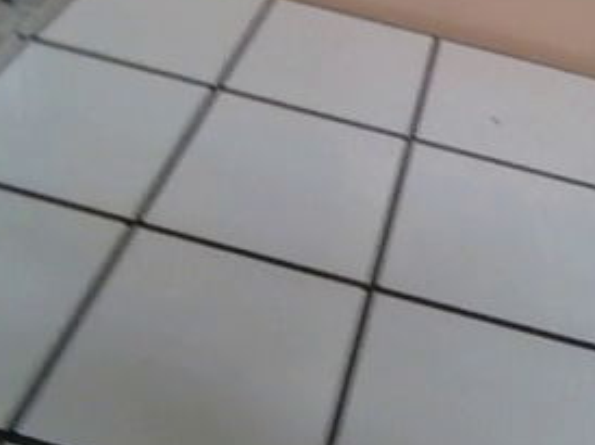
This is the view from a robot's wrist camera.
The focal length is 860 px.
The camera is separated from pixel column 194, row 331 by 0.324 m.
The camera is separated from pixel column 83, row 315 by 0.324 m.
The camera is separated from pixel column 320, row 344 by 0.326 m.
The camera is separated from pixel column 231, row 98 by 0.423 m.
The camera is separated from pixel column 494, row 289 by 0.355 m.
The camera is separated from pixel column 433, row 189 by 0.393 m.
